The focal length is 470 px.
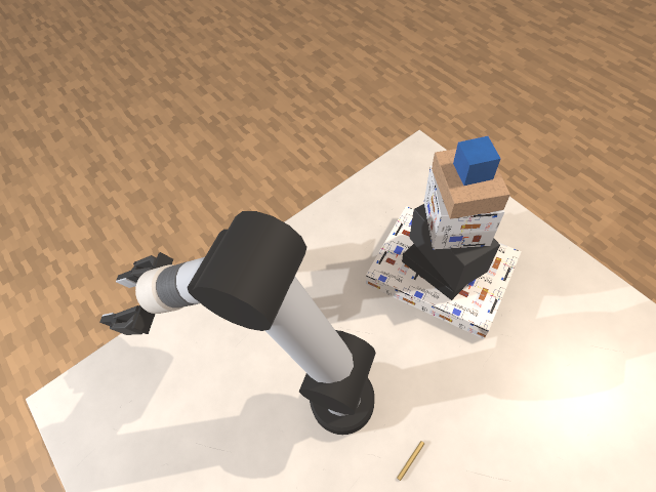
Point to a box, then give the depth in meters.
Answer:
[469,194], 0.568 meters

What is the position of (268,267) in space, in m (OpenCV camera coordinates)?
(-0.049, 0.017, 0.379)

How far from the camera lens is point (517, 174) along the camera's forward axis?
6.096ft

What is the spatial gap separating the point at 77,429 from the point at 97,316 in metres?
1.035

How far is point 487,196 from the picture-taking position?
56.5cm

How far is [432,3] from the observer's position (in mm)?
2501

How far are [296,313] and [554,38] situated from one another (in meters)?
2.422

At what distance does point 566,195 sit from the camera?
179.1cm

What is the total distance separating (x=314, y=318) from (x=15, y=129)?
2.338 m

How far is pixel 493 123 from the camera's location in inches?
79.23

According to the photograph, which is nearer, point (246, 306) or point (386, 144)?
point (246, 306)

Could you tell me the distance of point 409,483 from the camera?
642mm

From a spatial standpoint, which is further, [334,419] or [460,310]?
[460,310]

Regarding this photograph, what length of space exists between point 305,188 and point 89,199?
898 millimetres

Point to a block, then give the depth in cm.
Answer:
(476, 160), 54.7 cm

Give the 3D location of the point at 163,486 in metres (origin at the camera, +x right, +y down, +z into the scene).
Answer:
(-0.232, 0.339, 0.660)

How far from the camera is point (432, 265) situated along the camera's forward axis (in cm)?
74.3

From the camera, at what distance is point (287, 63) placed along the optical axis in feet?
7.604
